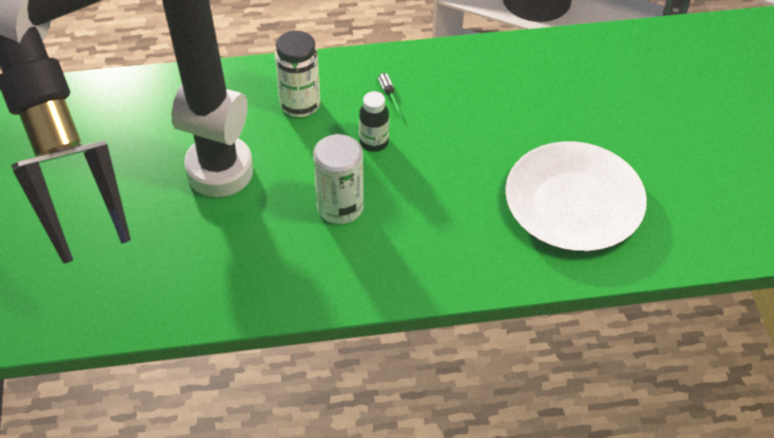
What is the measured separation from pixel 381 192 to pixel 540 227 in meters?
0.233

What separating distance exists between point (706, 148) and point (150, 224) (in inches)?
32.41

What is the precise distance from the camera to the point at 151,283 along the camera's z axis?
4.974 feet

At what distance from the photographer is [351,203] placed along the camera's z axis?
1.547m

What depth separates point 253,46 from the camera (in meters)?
2.949

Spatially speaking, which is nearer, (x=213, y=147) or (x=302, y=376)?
(x=213, y=147)

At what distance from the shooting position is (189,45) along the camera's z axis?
138.6 cm

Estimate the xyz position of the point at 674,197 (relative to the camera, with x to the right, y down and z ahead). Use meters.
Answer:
(0.414, -0.031, 1.614)

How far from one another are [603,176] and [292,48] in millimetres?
486

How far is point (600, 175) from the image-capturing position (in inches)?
64.11

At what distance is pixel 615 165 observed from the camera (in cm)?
162.5

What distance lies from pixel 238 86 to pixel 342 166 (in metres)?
0.340

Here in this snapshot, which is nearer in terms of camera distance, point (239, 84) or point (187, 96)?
point (187, 96)

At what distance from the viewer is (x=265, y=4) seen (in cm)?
304.9

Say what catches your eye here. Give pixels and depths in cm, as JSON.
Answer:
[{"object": "screwdriver", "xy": [388, 88], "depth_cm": 172.3}, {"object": "jar", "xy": [298, 73], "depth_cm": 162.5}]

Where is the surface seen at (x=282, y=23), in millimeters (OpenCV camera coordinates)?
(-280, -524, 3003)

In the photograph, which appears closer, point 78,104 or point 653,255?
point 653,255

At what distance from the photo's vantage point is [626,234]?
154.3cm
